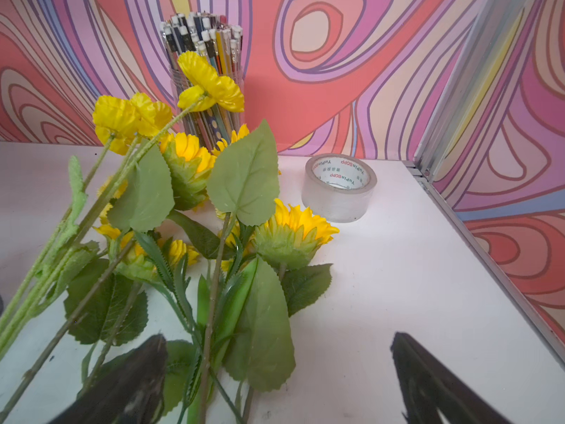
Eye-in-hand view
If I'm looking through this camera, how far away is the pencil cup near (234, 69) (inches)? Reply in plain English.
The range from the camera to the pencil cup near (234, 69) is 10.5 in.

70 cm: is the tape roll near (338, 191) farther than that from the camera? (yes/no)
No.

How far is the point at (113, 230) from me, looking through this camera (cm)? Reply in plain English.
From the lens, the point at (113, 230) is about 19.7 cm away.

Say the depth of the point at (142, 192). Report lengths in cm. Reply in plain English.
In this image, the depth of the point at (142, 192) is roughly 20.7 cm.

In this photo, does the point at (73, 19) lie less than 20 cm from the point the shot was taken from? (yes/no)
No.

